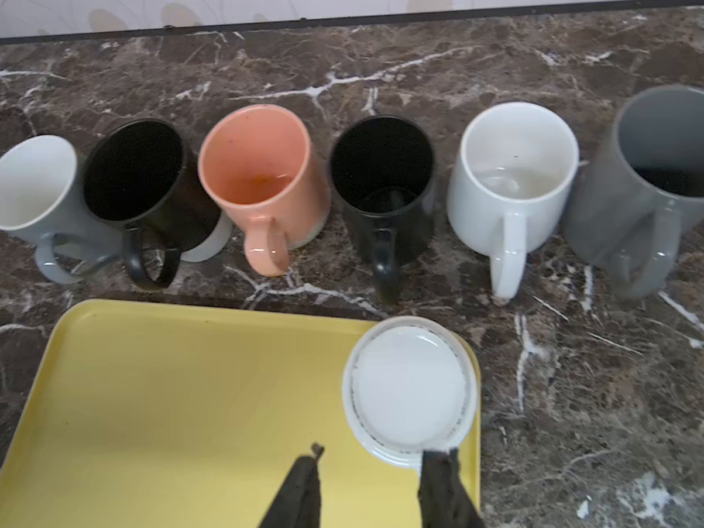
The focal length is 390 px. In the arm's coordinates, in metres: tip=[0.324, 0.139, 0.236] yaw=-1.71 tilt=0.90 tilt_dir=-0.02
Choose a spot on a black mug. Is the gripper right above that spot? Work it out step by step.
Black mug: at (380, 162)
Where the gripper would land: (403, 455)
Gap right in the image ≈ -0.012 m
Gap up in the image ≈ 0.207 m
Image right, in the arm's axes = (cos(yaw), sin(yaw)) = (cos(-1.71), sin(-1.71)) = (-0.139, -0.990)
Image up, in the arm's axes = (-sin(yaw), cos(yaw)) = (0.990, -0.139)
Move = gap right · image right + gap up · image up = -0.012 · (-0.139, -0.990) + 0.207 · (0.990, -0.139) = (0.207, -0.017) m
New position = tip + move = (0.324, 0.139) + (0.207, -0.017) = (0.531, 0.122) m
Length of the move = √(0.207² + (-0.017)²) = 0.208 m
Lined up (within 0.02 m)? 0.208 ≥ 0.02, so no
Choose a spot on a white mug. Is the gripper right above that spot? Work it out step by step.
White mug: at (517, 155)
Where the gripper would land: (403, 455)
Gap right in the image ≈ 0.104 m
Gap up in the image ≈ 0.215 m
Image right, in the arm's axes = (cos(yaw), sin(yaw)) = (cos(-1.71), sin(-1.71)) = (-0.139, -0.990)
Image up, in the arm's axes = (-sin(yaw), cos(yaw)) = (0.990, -0.139)
Move = gap right · image right + gap up · image up = 0.104 · (-0.139, -0.990) + 0.215 · (0.990, -0.139) = (0.198, -0.133) m
New position = tip + move = (0.324, 0.139) + (0.198, -0.133) = (0.522, 0.006) m
Length of the move = √(0.198² + (-0.133)²) = 0.239 m
Lined up (within 0.02 m)? 0.239 ≥ 0.02, so no
